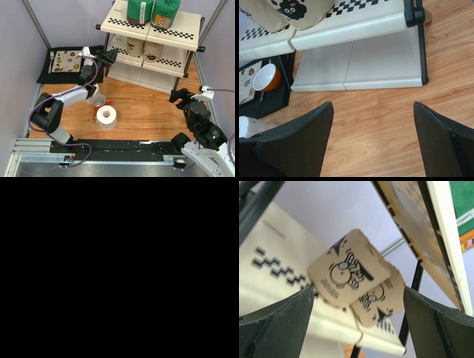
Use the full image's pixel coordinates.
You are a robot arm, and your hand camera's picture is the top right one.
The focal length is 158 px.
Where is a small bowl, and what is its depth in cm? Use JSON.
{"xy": [266, 77], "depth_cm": 63.1}
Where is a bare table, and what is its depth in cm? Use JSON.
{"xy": [373, 110], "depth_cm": 43.7}
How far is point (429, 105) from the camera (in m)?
0.385
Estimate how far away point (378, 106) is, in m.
0.437
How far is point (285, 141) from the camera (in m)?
0.073
